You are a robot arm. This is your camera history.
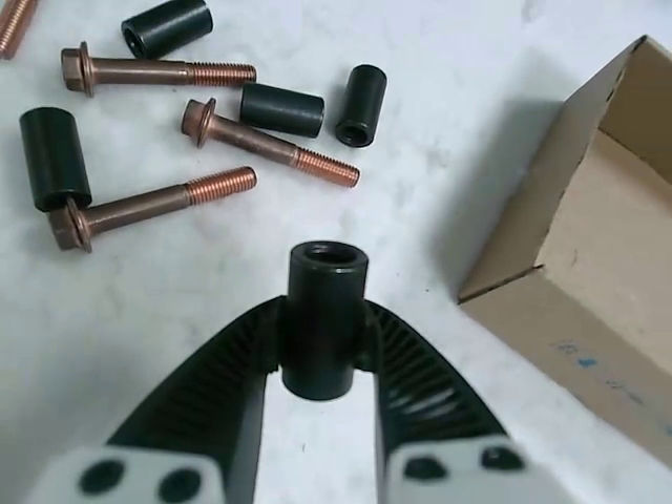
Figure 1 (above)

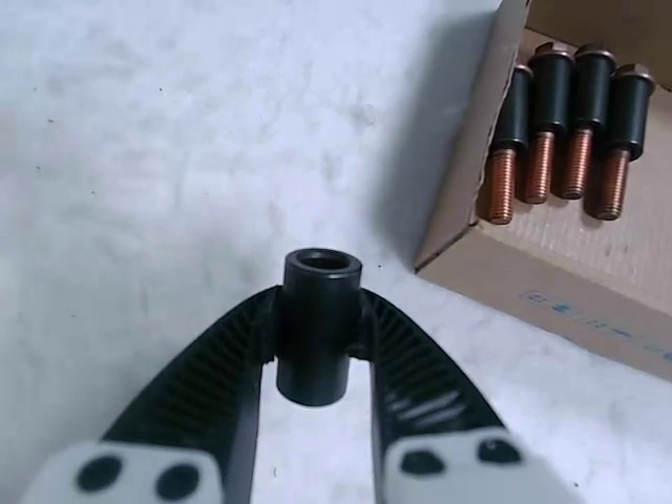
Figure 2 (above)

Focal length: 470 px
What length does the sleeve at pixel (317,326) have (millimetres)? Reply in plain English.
I'd guess 42 mm.
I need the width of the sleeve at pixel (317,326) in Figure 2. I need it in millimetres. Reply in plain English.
Somewhere near 21 mm.
